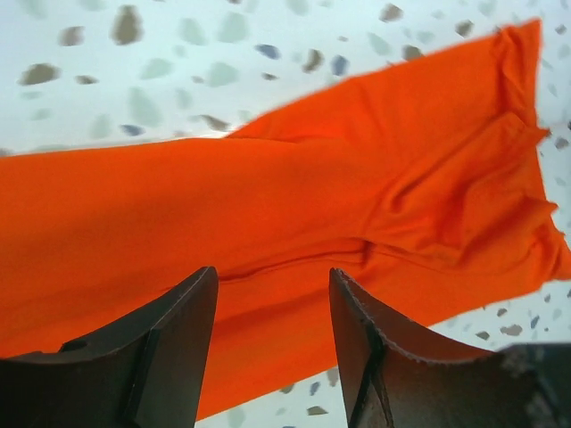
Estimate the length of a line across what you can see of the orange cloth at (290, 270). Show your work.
True size ≈ 19.5 cm
Edge pixels: (252, 122), (317, 371)
Apparent size = sqrt((317 - 252)^2 + (371 - 122)^2) = 257 px
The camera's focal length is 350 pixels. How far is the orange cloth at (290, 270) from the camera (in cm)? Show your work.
Distance = focal length * true size / apparent size = 350 * 19.5 / 257 = 26.6 cm
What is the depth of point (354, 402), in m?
0.094
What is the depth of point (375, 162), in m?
0.266
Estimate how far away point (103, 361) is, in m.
0.056
